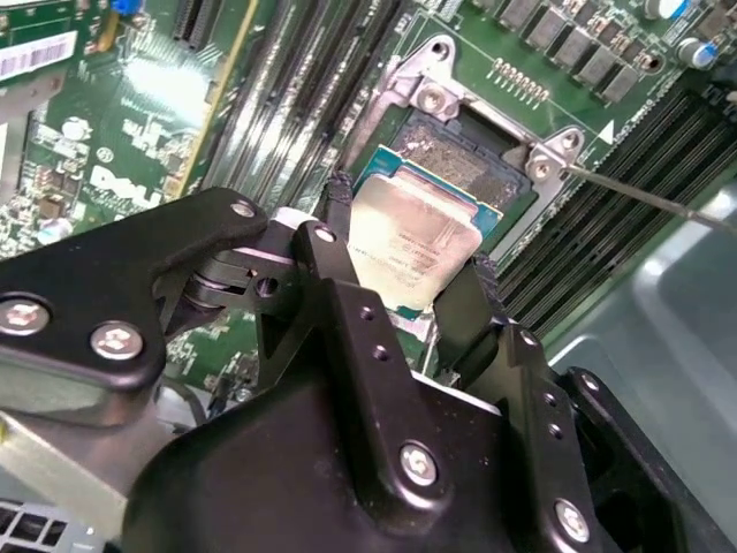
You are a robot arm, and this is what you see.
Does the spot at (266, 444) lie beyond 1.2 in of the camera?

yes

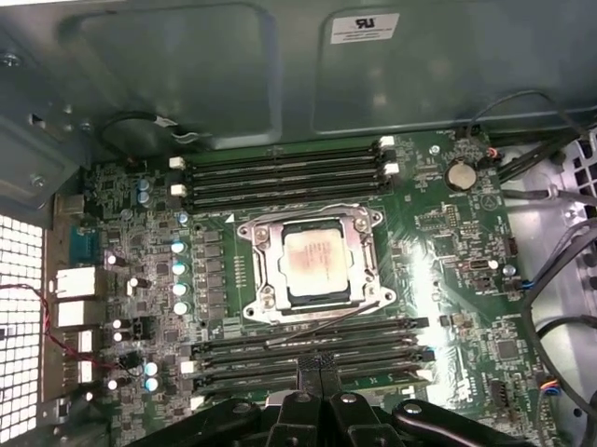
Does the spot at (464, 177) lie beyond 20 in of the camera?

no

